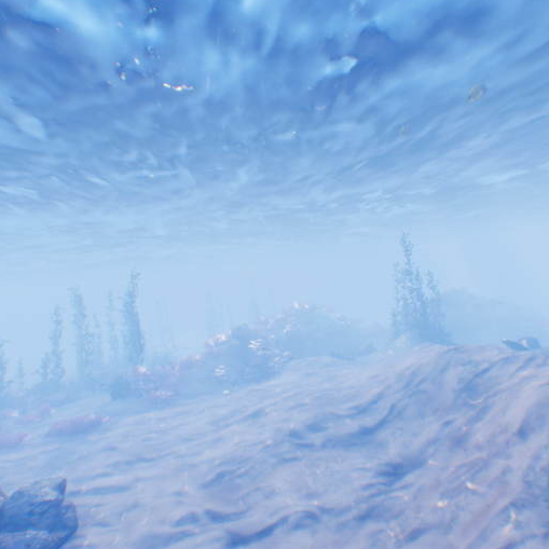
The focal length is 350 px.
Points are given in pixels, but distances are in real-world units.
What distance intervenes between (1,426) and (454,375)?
2206 centimetres

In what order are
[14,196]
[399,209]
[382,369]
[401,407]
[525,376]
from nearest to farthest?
[525,376] → [401,407] → [382,369] → [14,196] → [399,209]

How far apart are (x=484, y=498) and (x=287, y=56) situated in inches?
473

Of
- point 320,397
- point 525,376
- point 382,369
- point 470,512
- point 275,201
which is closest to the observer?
point 470,512

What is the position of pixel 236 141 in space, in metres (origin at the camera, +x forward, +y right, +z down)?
(15.74, -1.73, -6.10)

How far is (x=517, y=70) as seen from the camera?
12.4m

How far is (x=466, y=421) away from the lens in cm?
893

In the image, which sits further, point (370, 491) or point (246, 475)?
point (246, 475)

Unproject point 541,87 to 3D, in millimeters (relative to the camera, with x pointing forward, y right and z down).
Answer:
(13781, 10751, -7517)

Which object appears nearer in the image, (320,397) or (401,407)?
(401,407)

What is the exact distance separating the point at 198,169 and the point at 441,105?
39.1 ft

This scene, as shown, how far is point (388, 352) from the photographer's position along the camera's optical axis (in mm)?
23236

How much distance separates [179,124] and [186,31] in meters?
4.87

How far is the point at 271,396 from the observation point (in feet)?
51.2

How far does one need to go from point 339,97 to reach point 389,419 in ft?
38.1

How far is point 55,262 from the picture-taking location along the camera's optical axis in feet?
143

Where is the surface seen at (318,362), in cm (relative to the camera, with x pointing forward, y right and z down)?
(2145, 273, 545)

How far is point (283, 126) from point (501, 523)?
1423 centimetres

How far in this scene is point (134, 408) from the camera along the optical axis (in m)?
19.3

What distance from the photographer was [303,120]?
14405 millimetres

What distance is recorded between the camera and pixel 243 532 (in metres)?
7.75

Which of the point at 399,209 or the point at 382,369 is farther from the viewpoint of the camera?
the point at 399,209

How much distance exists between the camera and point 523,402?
7.50 m
